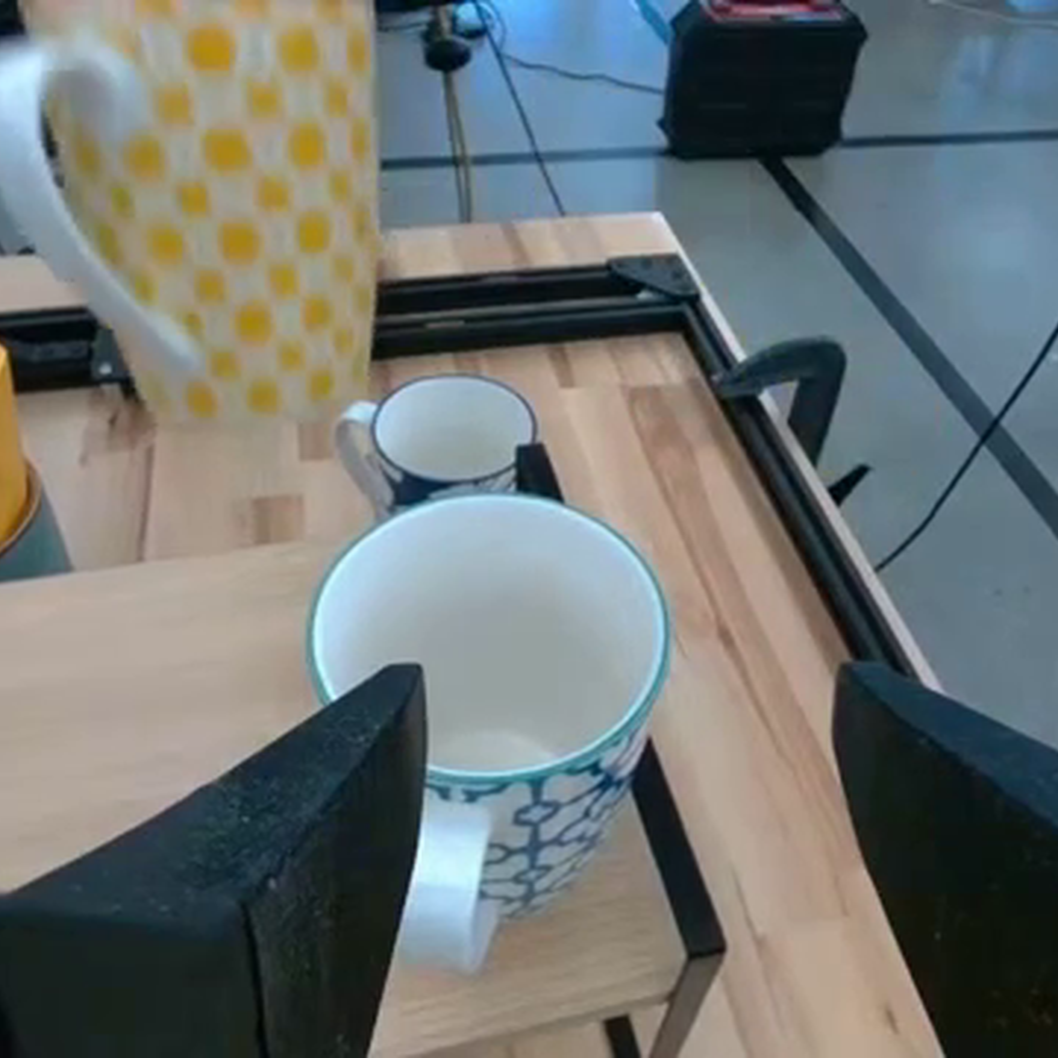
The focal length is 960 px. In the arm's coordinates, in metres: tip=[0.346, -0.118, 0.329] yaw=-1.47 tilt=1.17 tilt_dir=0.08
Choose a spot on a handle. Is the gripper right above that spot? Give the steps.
Handle: pixel (33, 69)
Going straight down, the gripper lands: below the image
Offset right in the image ~ -0.114 m
Offset up in the image ~ 0.131 m
Image right, in the arm's axes = (cos(yaw), sin(yaw)) = (cos(-1.47), sin(-1.47)) = (0.101, -0.995)
Image up, in the arm's axes = (-sin(yaw), cos(yaw)) = (0.995, 0.101)
Move = offset right * image right + offset up * image up = -0.114 * (0.101, -0.995) + 0.131 * (0.995, 0.101) = (0.119, 0.127) m
Target = tip + move = (0.346, -0.118) + (0.119, 0.127) = (0.465, 0.009) m
Length of the move = sqrt(0.119**2 + 0.127**2) = 0.174 m
Lined up (within 0.02 m)? 0.174 >= 0.02, so no
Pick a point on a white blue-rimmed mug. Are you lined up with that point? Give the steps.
White blue-rimmed mug: pixel (495, 589)
Going straight down, the gripper lands: below the image
Offset right in the image ~ -0.021 m
Offset up in the image ~ 0.105 m
Image right, in the arm's axes = (cos(yaw), sin(yaw)) = (cos(-1.47), sin(-1.47)) = (0.101, -0.995)
Image up, in the arm's axes = (-sin(yaw), cos(yaw)) = (0.995, 0.101)
Move = offset right * image right + offset up * image up = -0.021 * (0.101, -0.995) + 0.105 * (0.995, 0.101) = (0.102, 0.032) m
Target = tip + move = (0.346, -0.118) + (0.102, 0.032) = (0.448, -0.086) m
Length of the move = sqrt(0.102**2 + 0.032**2) = 0.107 m
Lined up (within 0.02 m)? 0.107 >= 0.02, so no
